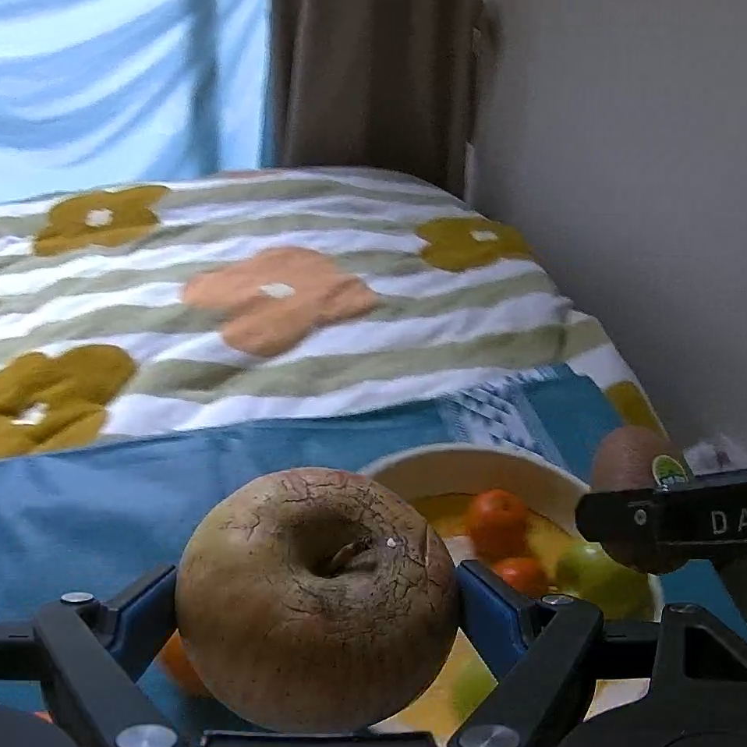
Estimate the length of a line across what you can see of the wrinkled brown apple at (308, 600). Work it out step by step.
Actual size ~ 6.3 cm
Edge pixels: (175, 596), (459, 605)
Size in the image = sqrt((459 - 175)**2 + (605 - 596)**2) = 284 px
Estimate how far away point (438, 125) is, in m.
1.382
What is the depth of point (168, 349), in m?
0.793
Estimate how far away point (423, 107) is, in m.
1.349
